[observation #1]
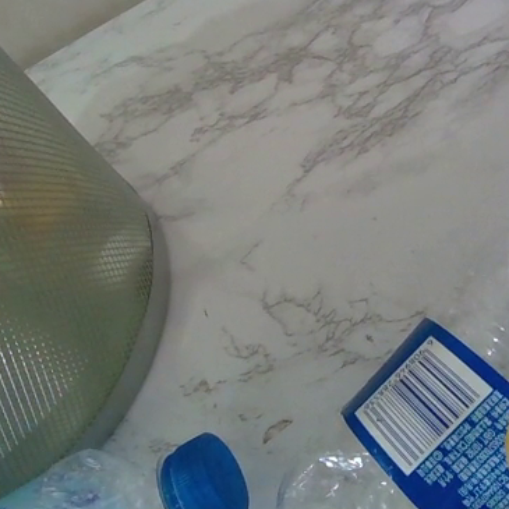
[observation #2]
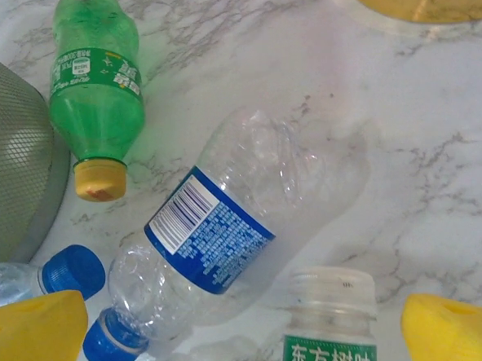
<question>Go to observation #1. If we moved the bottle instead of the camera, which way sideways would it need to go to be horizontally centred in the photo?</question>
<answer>right</answer>
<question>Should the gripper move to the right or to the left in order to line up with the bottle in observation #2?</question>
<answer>left</answer>
